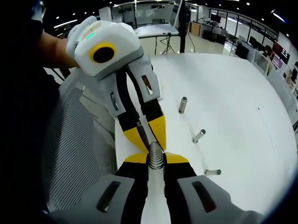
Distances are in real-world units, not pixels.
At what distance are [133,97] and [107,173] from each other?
250 millimetres

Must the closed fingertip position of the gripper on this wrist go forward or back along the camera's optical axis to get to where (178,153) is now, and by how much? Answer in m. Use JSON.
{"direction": "forward", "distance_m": 0.085}

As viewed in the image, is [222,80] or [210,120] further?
[222,80]

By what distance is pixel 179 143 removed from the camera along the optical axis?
225 mm

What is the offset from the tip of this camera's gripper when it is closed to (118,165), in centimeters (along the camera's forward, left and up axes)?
(7.8, 8.6, -7.1)

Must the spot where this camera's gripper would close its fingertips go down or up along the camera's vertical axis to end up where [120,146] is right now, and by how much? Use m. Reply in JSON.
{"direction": "down", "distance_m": 0.030}

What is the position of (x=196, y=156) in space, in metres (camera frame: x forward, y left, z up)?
(0.200, -0.104, -0.109)

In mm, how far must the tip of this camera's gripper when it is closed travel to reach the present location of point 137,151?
111

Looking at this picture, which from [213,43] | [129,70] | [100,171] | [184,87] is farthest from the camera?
[213,43]

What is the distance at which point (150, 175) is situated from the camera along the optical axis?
7.32 inches

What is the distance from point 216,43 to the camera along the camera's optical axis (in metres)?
2.78

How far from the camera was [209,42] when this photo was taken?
2.77 m

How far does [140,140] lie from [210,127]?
0.689 feet

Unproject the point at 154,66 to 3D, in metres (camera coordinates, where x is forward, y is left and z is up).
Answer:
(0.435, -0.007, 0.211)

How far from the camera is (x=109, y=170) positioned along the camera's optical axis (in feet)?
0.67

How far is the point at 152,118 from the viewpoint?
118mm

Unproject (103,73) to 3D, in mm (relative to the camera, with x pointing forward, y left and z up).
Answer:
(108, 63, 47)

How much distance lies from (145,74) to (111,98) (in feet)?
0.18

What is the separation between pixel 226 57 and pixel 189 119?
2.164 feet

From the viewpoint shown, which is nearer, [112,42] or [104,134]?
[112,42]

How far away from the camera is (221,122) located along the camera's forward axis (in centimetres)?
24.4

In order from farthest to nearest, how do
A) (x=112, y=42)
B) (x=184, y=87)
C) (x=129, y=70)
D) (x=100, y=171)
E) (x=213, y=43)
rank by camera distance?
(x=213, y=43)
(x=184, y=87)
(x=100, y=171)
(x=129, y=70)
(x=112, y=42)

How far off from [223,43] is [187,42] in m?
1.87

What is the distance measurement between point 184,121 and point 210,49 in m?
3.27

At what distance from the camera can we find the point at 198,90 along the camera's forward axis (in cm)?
32.2

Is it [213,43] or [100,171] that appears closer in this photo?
[100,171]

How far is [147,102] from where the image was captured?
0.391 feet
